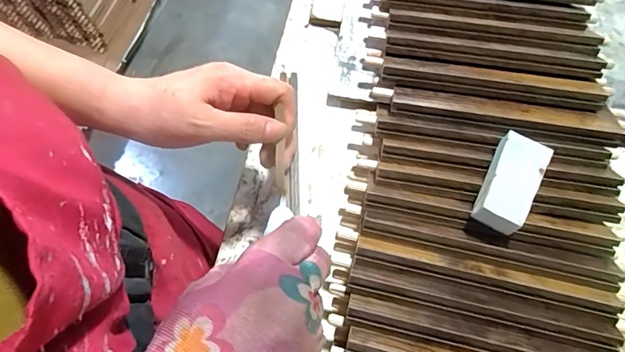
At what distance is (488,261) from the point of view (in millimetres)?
316

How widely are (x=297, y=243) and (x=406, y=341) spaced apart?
0.125 meters

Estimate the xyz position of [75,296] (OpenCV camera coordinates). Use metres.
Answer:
(-0.086, 0.044, 0.159)

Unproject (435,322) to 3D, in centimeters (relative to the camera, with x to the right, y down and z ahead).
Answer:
(8.5, 10.1, 30.1)

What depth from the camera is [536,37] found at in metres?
0.382

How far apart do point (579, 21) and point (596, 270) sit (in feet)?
0.727

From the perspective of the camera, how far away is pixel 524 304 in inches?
11.91

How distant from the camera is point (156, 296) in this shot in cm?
29.1

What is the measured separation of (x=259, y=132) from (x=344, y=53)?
188 mm

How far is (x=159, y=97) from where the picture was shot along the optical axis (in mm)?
282

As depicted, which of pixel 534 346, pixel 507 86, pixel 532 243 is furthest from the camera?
pixel 507 86

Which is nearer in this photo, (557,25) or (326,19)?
(557,25)

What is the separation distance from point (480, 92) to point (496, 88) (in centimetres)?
1.3

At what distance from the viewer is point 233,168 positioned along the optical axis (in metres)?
1.428

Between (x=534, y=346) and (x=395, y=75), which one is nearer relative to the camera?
(x=534, y=346)

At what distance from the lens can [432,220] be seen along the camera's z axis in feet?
1.085

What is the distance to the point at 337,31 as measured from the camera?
468 millimetres

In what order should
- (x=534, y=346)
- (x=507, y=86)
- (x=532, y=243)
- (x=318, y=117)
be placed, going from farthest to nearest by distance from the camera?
1. (x=318, y=117)
2. (x=507, y=86)
3. (x=532, y=243)
4. (x=534, y=346)

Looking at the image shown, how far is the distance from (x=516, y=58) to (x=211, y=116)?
26.8 centimetres

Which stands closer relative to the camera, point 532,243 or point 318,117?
point 532,243

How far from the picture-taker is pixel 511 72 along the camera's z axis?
14.83 inches

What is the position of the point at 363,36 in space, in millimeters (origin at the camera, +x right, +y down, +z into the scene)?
(53, -145, 451)

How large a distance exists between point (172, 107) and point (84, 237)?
0.118 meters
